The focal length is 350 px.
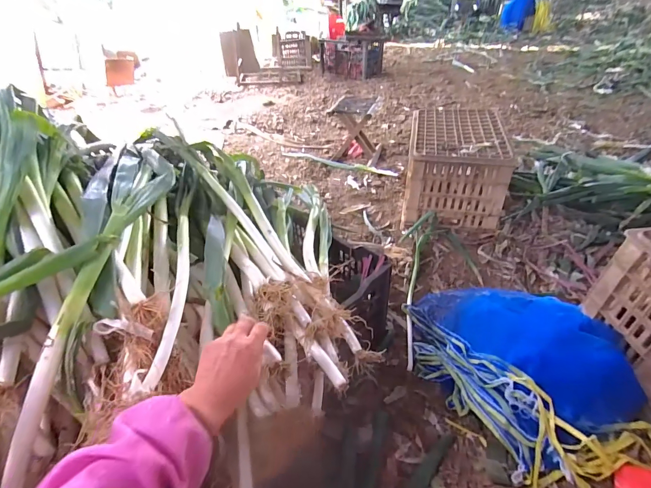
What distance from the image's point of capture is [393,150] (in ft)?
6.07

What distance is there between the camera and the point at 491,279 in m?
1.11

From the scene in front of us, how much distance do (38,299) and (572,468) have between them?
0.91 m

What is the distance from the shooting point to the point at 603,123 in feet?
6.78

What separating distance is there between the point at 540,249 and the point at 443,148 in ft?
1.55

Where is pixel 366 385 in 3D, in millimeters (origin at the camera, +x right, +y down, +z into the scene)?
(94, 326, 813)

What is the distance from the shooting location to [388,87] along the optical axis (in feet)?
8.86

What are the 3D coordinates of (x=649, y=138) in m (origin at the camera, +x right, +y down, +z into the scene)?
(1.741, -0.568, 1.893)

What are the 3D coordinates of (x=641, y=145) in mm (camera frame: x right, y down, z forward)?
(1622, -507, 1808)

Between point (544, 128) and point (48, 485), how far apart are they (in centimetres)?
242.6

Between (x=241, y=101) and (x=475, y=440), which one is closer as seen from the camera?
(x=475, y=440)

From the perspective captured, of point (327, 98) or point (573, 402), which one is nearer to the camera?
point (573, 402)

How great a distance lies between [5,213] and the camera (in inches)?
20.34

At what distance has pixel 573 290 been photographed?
103.8 centimetres

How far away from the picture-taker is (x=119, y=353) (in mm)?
474

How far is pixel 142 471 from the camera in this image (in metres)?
0.30

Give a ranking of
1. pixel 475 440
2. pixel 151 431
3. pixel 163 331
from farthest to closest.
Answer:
pixel 475 440
pixel 163 331
pixel 151 431

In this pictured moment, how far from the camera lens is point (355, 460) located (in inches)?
27.16

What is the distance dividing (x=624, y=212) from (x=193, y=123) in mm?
2319

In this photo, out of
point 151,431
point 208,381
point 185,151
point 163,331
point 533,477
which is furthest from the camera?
point 185,151

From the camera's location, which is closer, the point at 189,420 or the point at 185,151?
the point at 189,420

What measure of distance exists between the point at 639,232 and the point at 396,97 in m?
2.00

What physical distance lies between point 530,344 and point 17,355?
0.93 meters
